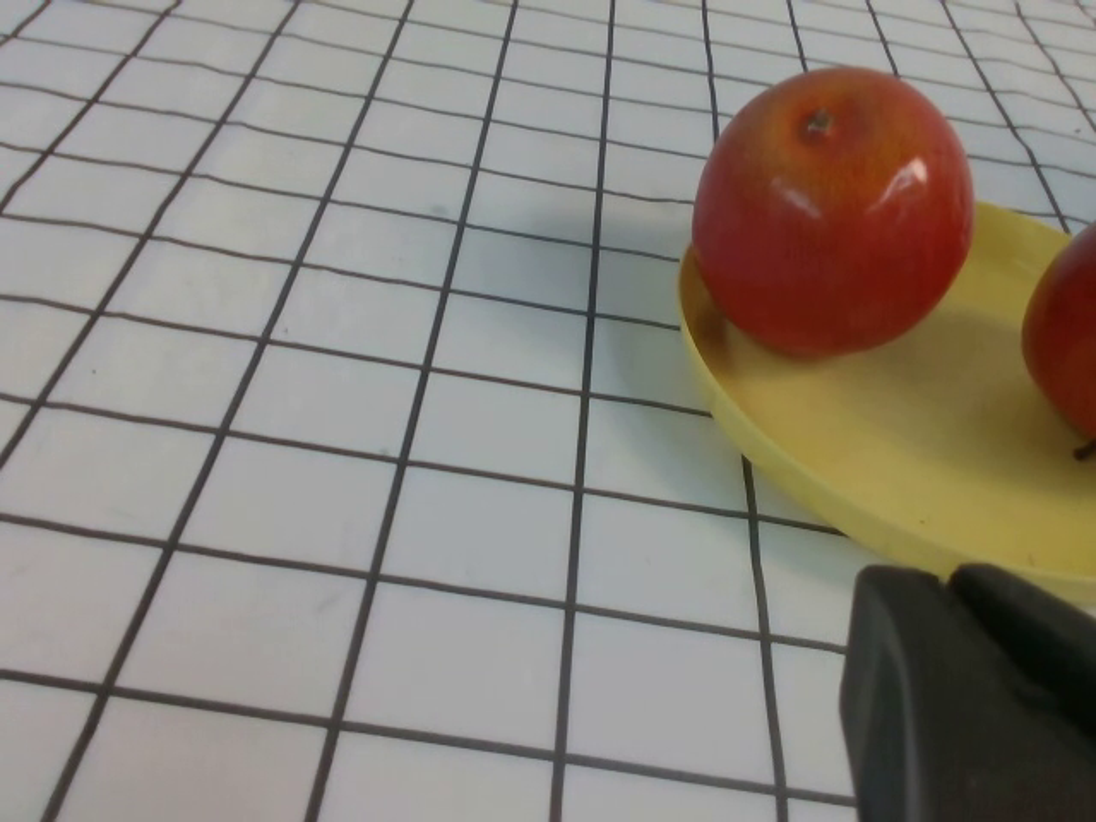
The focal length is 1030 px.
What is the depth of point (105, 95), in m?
0.398
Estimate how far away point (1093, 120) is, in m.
0.512
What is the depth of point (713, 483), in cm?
29.0
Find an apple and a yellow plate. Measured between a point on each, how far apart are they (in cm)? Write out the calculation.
Apple: pixel (834, 209), depth ≈ 27.9 cm
Yellow plate: pixel (922, 444), depth ≈ 31.1 cm
Gap in the image plane ≈ 7.3 cm
Depth gap = 31.1 - 27.9 = 3.2 cm
Straight-line distance = √(gap in the image plane² + depth gap²) = √(7.3² + 3.2²) = 8.0 cm
